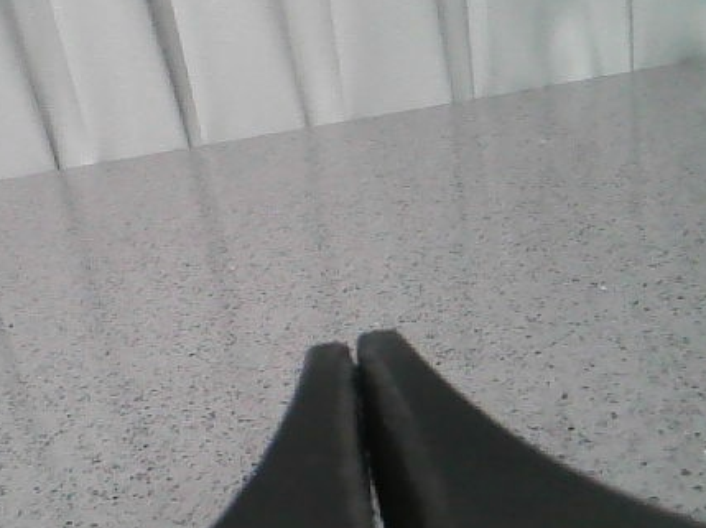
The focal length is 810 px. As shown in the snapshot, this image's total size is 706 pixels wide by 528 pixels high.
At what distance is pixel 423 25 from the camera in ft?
2.359

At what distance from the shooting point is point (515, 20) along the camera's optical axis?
722 mm

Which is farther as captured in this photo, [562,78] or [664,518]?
[562,78]

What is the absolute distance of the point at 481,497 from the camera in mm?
75

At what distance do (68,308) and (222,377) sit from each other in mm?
143

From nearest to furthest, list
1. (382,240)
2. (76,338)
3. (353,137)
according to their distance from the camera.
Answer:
1. (76,338)
2. (382,240)
3. (353,137)

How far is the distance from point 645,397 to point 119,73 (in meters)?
0.556

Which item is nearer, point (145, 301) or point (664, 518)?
point (664, 518)

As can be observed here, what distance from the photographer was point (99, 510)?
0.300m

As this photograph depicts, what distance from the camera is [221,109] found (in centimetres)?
73.8

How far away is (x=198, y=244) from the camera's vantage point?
1.753 feet

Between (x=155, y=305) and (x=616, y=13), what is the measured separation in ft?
1.659

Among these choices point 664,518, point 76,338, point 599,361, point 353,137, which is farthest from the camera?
point 353,137

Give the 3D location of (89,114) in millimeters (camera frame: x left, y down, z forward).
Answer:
(243, -138, 729)

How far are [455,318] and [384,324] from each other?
34mm

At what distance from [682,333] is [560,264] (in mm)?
85

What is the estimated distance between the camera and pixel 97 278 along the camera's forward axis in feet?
1.647

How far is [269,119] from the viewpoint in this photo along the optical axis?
0.745m

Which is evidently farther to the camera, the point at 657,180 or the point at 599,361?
the point at 657,180

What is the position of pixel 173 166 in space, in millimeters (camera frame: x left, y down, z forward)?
(158, -86, 703)

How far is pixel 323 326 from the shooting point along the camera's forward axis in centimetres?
40.5

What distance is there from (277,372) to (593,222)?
0.216 m

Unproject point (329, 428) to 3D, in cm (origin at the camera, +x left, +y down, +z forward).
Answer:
(0.3, 1.8, 9.1)
